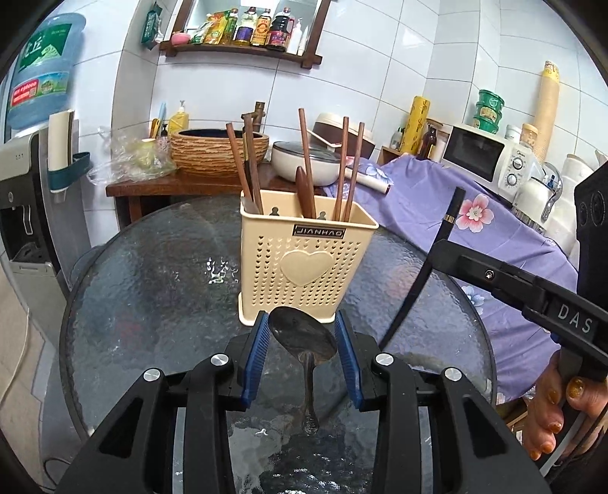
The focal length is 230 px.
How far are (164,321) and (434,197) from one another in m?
1.000

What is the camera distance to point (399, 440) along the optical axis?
0.043 meters

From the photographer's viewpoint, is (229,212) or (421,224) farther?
(421,224)

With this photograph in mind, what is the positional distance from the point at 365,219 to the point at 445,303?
303 millimetres

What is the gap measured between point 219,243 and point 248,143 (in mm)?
258

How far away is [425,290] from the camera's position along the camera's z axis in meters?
0.434

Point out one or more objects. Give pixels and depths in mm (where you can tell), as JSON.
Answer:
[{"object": "lidded white pot", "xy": [289, 166], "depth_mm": 764}, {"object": "metal spoon", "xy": [304, 342], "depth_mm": 110}, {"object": "round glass table", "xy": [152, 285]}, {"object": "water dispenser", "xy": [23, 198]}, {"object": "microwave", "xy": [486, 160], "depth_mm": 694}, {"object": "woven bowl", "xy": [219, 152], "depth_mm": 651}]

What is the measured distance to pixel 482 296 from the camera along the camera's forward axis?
1.894ft

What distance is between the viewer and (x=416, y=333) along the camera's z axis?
32.8 cm

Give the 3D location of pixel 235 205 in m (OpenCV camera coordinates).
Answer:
(-0.178, -0.131, 0.580)

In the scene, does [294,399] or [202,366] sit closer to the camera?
[202,366]

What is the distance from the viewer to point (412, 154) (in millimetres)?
1079

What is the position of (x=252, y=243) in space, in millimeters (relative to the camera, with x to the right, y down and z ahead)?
(-48, -11, 216)

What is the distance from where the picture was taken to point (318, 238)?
22.8 cm

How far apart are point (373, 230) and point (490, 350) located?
14.07 inches

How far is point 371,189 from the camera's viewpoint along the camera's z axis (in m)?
0.800

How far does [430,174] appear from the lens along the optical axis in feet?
2.954

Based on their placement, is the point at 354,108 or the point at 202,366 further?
the point at 354,108
